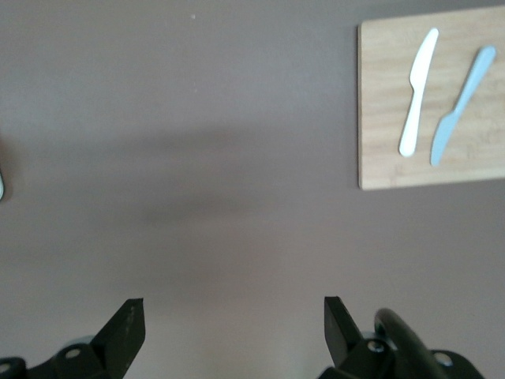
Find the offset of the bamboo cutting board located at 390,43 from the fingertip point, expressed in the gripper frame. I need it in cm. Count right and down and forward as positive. (20.2, -23.3, 28.4)
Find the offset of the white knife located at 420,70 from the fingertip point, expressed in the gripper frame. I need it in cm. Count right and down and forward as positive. (24.8, -19.8, 28.7)
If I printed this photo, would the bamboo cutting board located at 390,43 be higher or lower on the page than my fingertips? higher
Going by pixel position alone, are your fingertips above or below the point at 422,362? above
